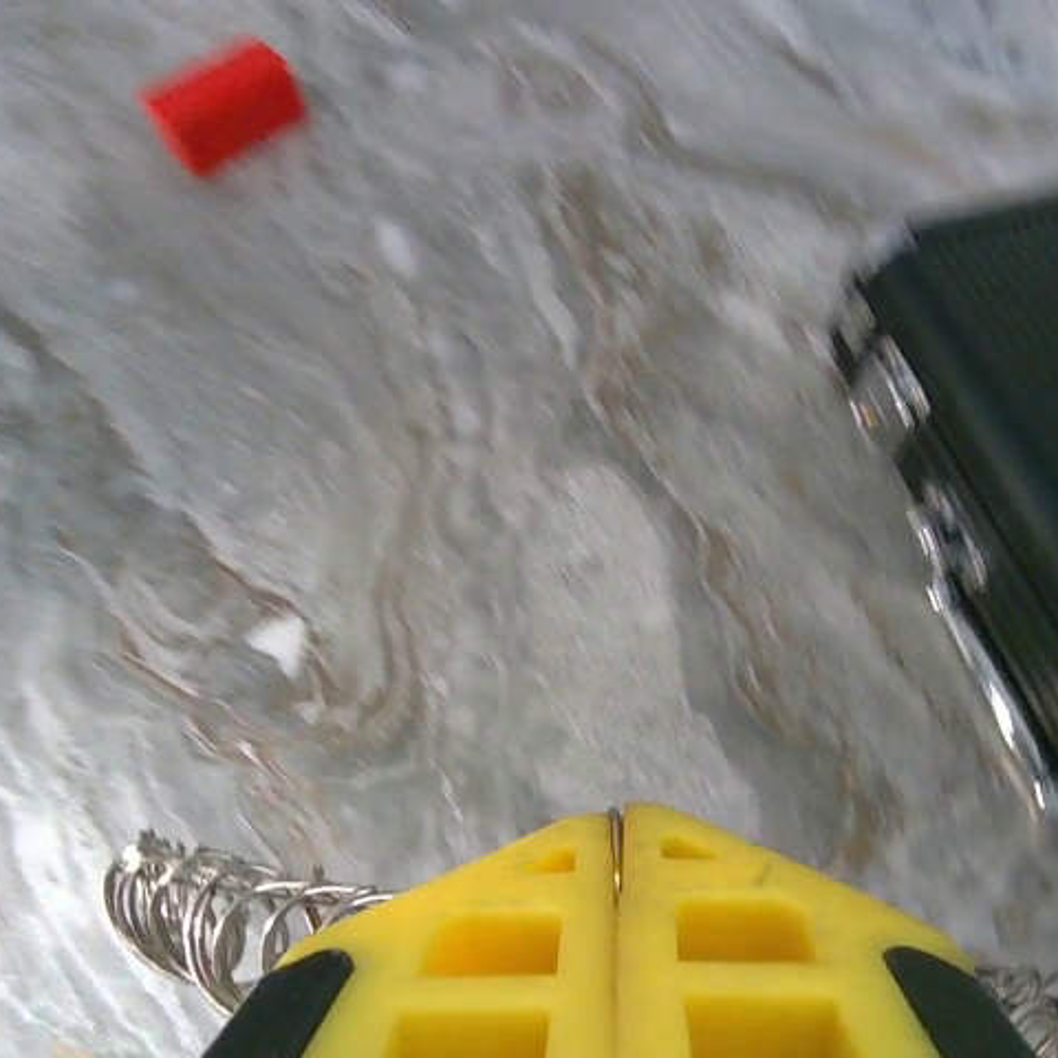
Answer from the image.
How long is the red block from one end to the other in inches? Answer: 2.4 inches
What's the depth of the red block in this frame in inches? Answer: 14.6 inches
